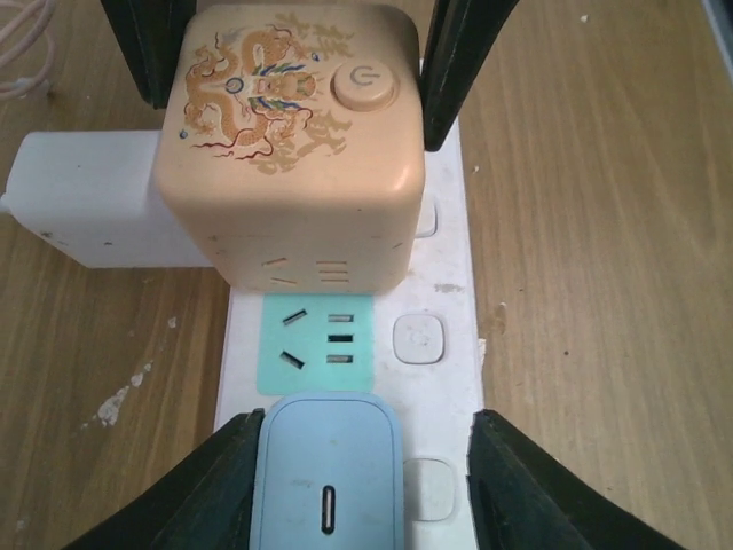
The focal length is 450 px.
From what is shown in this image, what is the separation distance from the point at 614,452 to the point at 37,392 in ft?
0.667

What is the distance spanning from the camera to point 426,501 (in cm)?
11.9

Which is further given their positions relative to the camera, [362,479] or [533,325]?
[533,325]

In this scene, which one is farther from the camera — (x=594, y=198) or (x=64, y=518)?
(x=594, y=198)

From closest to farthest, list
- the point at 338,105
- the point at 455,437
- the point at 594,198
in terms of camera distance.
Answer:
the point at 338,105 < the point at 455,437 < the point at 594,198

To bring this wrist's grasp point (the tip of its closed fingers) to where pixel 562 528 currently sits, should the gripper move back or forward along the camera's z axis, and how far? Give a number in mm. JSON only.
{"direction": "back", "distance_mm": 40}

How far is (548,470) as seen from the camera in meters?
0.067

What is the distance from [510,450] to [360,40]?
0.090 meters

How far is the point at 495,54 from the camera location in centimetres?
21.9

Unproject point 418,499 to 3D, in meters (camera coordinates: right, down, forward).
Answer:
(0.014, 0.058, 0.119)

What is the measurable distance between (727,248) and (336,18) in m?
0.178

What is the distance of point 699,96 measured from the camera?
209mm

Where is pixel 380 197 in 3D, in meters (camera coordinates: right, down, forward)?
(0.003, -0.016, 0.087)

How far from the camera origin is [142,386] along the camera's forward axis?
0.525ft

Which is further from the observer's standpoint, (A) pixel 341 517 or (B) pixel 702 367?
(B) pixel 702 367

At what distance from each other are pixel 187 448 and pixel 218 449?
9.0 cm

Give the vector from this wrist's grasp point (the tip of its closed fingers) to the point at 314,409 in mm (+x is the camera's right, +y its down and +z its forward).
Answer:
(-14, 0, 22)

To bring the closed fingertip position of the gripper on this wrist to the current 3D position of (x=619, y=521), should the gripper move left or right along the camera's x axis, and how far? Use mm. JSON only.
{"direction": "right", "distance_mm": 30}

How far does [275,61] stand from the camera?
0.322 ft

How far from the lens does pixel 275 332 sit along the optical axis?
0.136m

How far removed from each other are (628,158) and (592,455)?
0.417ft

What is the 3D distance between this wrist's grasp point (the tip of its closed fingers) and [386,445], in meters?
0.021

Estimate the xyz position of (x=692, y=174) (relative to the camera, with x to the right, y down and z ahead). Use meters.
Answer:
(0.142, -0.045, 0.192)

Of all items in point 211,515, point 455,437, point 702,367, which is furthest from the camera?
point 702,367

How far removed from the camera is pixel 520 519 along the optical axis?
0.070 m

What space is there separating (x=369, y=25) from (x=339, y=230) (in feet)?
0.158

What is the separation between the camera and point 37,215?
0.107m
